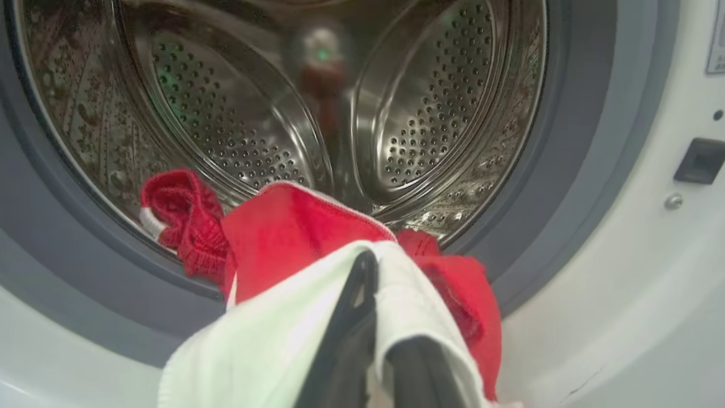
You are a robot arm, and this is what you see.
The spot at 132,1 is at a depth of 440 millimeters.
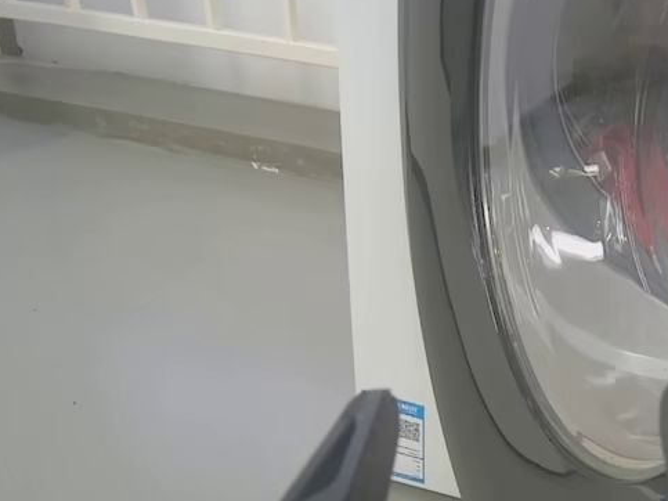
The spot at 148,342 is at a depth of 1030 millimeters.
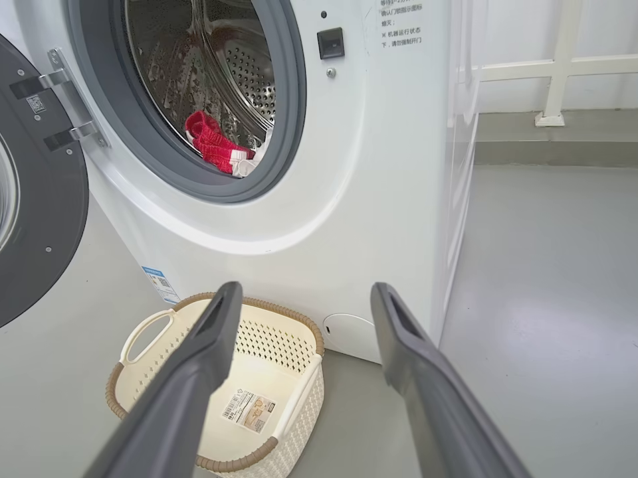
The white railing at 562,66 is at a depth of 963 millimeters.
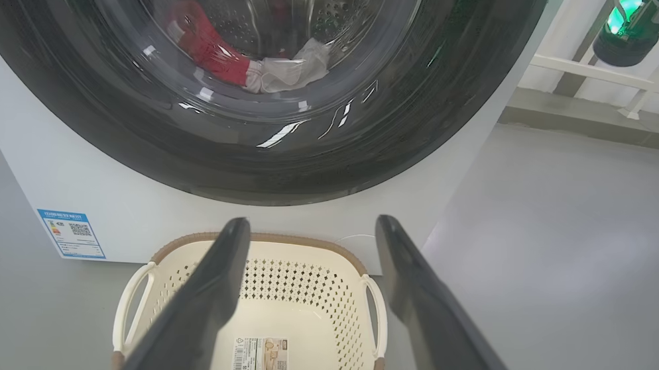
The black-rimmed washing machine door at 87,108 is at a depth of 307 millimeters.
